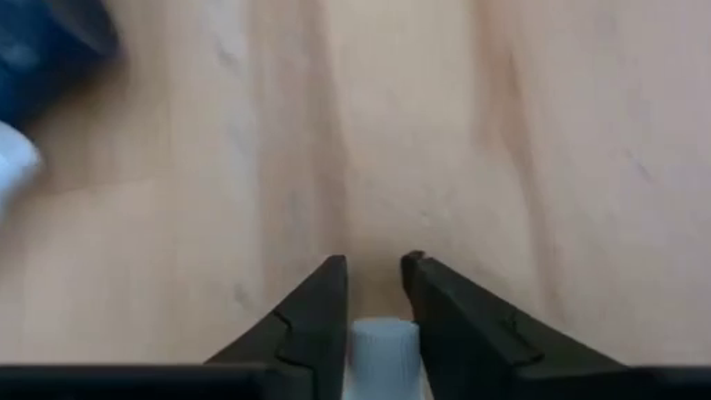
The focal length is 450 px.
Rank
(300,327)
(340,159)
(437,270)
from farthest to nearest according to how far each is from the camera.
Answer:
(340,159)
(437,270)
(300,327)

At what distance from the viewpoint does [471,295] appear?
0.081 m

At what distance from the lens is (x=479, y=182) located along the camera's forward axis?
11.1 cm

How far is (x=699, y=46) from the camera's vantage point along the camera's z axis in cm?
11.0

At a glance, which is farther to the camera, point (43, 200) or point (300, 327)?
point (43, 200)

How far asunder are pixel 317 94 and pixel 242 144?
24 millimetres

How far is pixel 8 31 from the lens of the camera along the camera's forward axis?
10.1cm

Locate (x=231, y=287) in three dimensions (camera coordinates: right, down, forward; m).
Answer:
(-0.032, 0.022, 0.114)

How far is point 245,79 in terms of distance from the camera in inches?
4.73

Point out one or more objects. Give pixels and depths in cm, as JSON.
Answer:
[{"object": "small white tube", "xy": [385, 373], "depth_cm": 9.7}]

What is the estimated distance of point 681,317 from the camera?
104 mm

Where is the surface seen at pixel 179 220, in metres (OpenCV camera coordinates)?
(-0.047, 0.006, 0.117)

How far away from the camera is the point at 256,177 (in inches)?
4.59

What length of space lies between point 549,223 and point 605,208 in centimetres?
1.3

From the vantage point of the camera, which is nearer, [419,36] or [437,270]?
[437,270]

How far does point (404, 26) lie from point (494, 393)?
0.091 meters

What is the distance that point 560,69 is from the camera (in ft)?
0.369

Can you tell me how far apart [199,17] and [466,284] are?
101 millimetres
